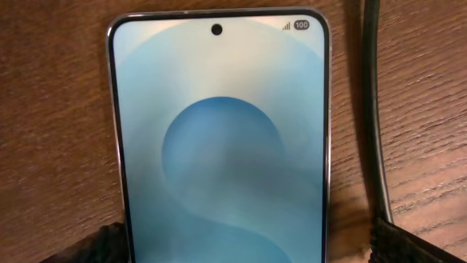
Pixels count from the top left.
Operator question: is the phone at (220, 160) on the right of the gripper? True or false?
false

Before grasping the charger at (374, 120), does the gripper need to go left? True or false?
false

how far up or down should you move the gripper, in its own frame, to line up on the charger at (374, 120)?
3.9 centimetres up

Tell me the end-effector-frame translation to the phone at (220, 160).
1.0 centimetres left, 2.7 centimetres up, 0.9 centimetres forward

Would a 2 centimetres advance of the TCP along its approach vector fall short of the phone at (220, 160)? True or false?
false

